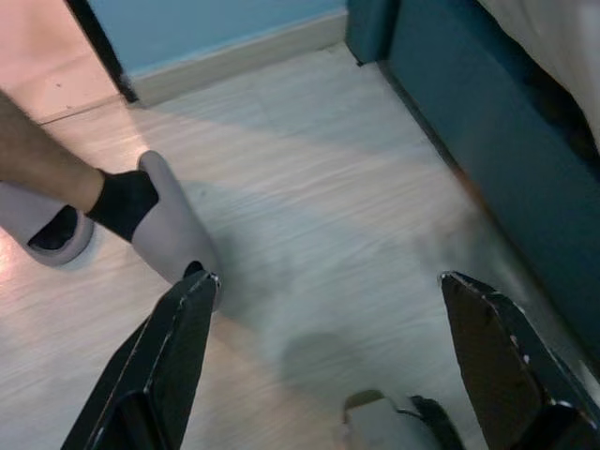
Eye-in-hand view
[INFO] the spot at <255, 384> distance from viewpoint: 53.4 centimetres
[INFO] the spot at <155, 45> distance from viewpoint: 62.9 centimetres
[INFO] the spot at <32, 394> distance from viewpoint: 52.4 centimetres
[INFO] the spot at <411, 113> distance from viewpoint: 72.1 centimetres
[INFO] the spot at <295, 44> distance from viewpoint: 74.9 centimetres
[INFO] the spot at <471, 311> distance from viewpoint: 9.2 centimetres
